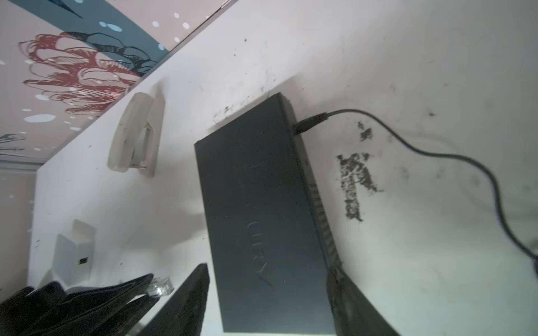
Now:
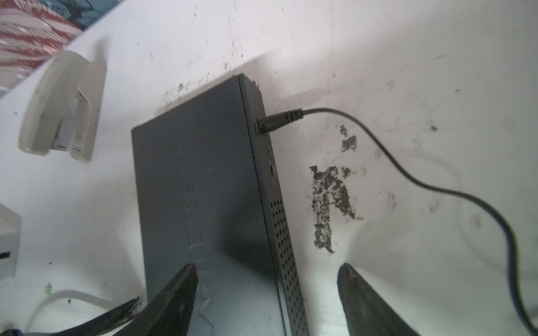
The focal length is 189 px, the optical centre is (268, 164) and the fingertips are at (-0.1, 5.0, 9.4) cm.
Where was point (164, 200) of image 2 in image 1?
[224, 192]
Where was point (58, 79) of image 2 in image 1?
[136, 113]
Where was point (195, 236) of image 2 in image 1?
[251, 217]
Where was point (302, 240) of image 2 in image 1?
[335, 214]
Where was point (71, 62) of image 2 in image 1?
[143, 99]
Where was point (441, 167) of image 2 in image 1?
[441, 142]
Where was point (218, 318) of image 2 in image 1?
[276, 276]
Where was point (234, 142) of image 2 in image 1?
[278, 142]
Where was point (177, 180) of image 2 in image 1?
[233, 176]
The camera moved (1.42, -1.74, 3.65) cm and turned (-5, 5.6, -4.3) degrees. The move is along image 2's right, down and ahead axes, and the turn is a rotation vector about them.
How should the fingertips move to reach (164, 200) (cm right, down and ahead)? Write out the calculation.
In image 1: (224, 192)
Lens distortion: small
With the camera's turn undone = (224, 192) rotated by (5, -5.6, 4.3) degrees = (203, 172)
Shift in x = 203 − 164 = 39 px
Pixels from centre = 203 − 268 = -65 px
Depth = (focal length × move right − pixels from centre × move ahead) / shift = (189 × 1.42 − (-65) × 3.65) / 39 = (268.38 − (-237.25)) / 39 = 505.63 / 39 = 13.0 cm
Right of the camera ≈ -7.2 cm
Down from the camera ≈ 2.3 cm
Offset = (right, down, depth) − fingertips = (-7.2, 2.3, 13.0) − (-0.1, 5.0, 9.4) = (-7.1, -2.7, 3.6) cm
Between the fingers? no
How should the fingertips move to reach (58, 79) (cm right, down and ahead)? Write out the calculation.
In image 1: (136, 113)
Lens distortion: small
With the camera's turn undone = (136, 113) rotated by (5, -5.6, 4.3) degrees = (107, 78)
Shift in x = 107 − 58 = 49 px
Pixels from centre = 107 − 268 = -161 px
Depth = (focal length × move right − pixels from centre × move ahead) / shift = (189 × 1.42 − (-161) × 3.65) / 49 = (268.38 − (-587.65)) / 49 = 856.03 / 49 = 17.5 cm
Right of the camera ≈ -19.5 cm
Down from the camera ≈ -7.5 cm
Offset = (right, down, depth) − fingertips = (-19.5, -7.5, 17.5) − (-0.1, 5.0, 9.4) = (-19.4, -12.5, 8.1) cm
Between the fingers? no
